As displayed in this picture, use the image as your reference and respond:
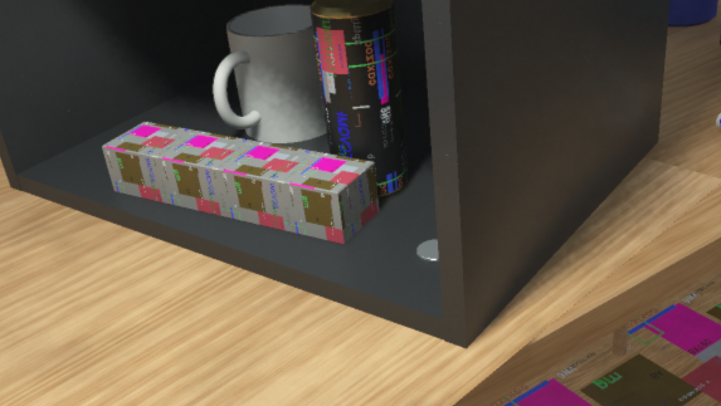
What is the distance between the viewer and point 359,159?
0.583 m

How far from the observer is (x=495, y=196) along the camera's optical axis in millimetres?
460

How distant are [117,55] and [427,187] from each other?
309 millimetres

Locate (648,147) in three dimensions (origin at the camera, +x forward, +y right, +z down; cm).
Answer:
(65.2, 21.6, -4.1)

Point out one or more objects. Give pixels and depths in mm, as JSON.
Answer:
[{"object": "box", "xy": [245, 180], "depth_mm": 573}, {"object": "can", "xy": [361, 81], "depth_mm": 557}, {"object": "mug", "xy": [272, 76], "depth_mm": 672}]

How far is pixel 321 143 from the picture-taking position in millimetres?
691

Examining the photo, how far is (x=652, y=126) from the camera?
0.647 m

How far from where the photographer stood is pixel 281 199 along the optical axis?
22.23 inches

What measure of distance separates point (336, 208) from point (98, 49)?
30.6 cm

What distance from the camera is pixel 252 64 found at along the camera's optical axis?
2.208 ft

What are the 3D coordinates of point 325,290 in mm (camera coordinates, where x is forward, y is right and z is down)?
(527, -21, 53)

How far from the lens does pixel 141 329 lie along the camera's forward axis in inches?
20.54

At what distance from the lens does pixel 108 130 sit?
29.87 inches
